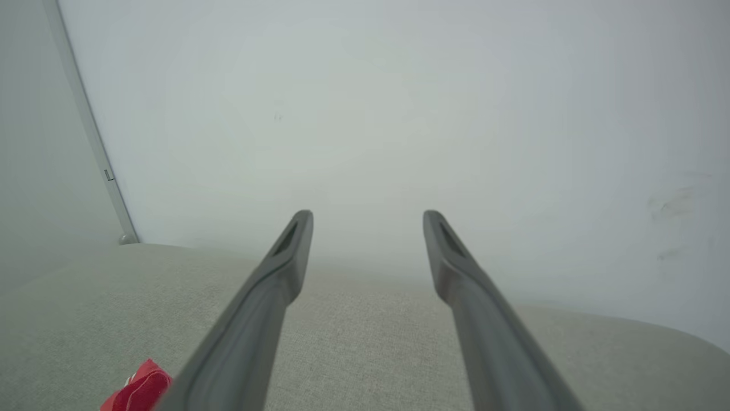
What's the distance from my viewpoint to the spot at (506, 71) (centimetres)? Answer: roughly 44.9 cm
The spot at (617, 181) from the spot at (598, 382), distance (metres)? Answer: roughly 0.333 m
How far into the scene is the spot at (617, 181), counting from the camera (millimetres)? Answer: roughly 443 mm
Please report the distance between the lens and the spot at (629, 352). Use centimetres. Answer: roughly 30.4 cm
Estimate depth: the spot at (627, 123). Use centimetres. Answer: roughly 41.6 cm
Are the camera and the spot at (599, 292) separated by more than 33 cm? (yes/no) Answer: yes
